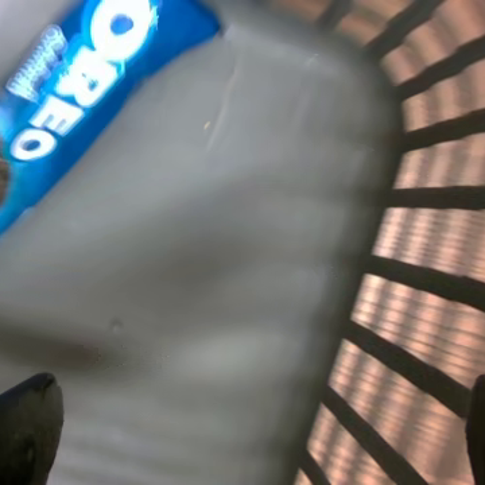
With respect to the gripper, is the blue Oreo packet at pixel (119,38) located on the left or on the right?
Should be left.
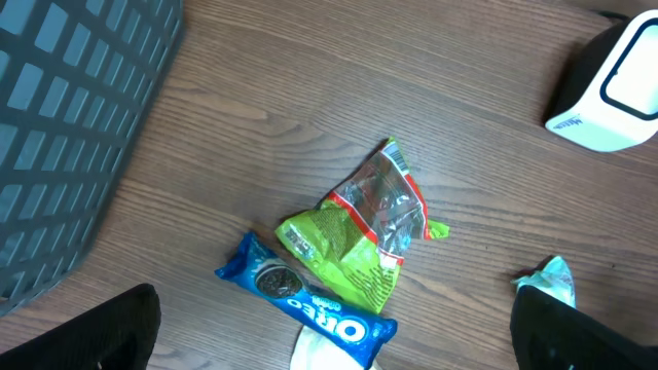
With respect to the gripper, is the snack bag at pixel (348,236) located on the left or on the right?
Should be right.
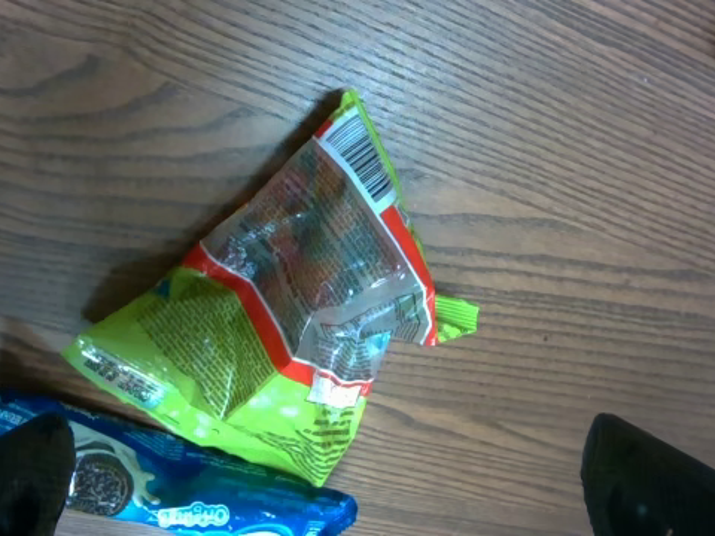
With respect to the gripper, is the snack bag at pixel (240,352) located on the left or on the right?
Should be left.
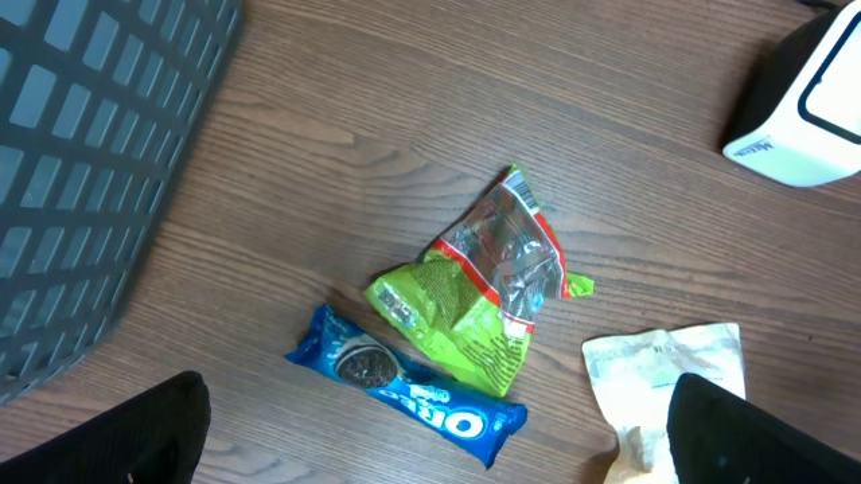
With respect to the gripper, is the barcode at pixel (515,183) located on the left or on the right?
Should be right.
